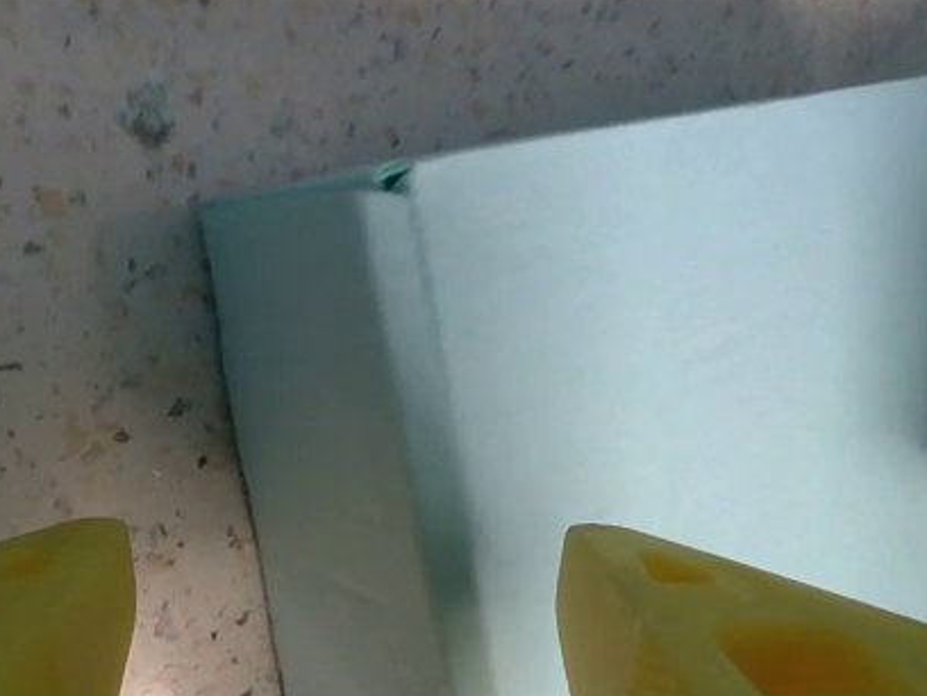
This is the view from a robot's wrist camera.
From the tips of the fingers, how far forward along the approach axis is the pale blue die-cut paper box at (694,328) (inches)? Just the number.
1.5
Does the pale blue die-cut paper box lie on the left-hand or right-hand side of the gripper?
right
